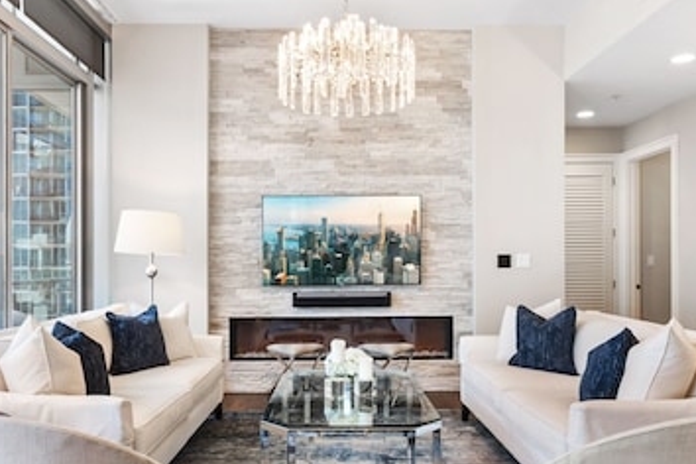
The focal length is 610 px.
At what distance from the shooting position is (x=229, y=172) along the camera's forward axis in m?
5.38

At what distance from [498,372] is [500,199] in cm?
206

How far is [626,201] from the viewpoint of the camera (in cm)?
679

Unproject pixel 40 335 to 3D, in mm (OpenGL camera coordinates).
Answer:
(-1308, -445, -2559)

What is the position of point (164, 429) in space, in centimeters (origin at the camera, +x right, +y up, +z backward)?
(-87, -94, -279)

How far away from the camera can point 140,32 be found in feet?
17.7

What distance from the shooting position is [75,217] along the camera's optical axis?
5004 mm

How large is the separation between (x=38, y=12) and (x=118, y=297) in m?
2.18

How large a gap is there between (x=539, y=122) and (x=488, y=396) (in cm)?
282

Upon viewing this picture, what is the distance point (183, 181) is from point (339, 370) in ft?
8.63

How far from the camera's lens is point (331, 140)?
5430 mm

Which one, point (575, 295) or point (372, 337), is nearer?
point (372, 337)

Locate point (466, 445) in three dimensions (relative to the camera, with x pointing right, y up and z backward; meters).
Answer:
(0.73, -1.32, -3.61)

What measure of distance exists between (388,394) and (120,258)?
9.89ft

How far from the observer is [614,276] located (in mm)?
6833

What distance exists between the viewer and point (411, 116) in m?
5.47

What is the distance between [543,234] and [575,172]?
1.97 meters

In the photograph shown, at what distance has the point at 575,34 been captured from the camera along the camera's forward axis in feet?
17.3

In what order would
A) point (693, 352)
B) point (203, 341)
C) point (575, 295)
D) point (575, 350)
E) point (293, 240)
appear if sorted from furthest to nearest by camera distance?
point (575, 295) > point (293, 240) > point (203, 341) > point (575, 350) > point (693, 352)

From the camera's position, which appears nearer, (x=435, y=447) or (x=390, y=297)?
(x=435, y=447)

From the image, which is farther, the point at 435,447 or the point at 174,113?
the point at 174,113

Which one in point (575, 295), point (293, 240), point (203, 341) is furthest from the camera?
point (575, 295)

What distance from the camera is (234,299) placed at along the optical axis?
5.28 metres
